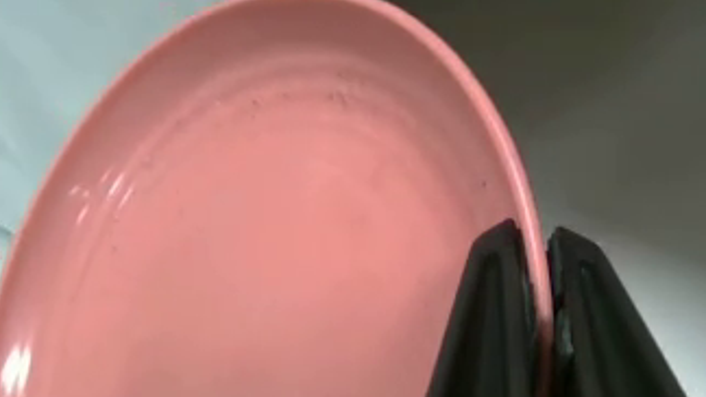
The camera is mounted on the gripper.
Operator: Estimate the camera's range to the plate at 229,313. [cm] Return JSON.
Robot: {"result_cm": 18.9}
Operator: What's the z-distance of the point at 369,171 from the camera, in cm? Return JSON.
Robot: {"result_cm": 16.9}
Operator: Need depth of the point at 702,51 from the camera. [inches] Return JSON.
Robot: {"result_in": 17.1}
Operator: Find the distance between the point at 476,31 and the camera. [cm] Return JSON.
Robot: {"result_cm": 49.5}
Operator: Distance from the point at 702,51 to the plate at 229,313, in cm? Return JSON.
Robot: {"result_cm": 37.4}
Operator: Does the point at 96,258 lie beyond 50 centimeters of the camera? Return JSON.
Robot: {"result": false}
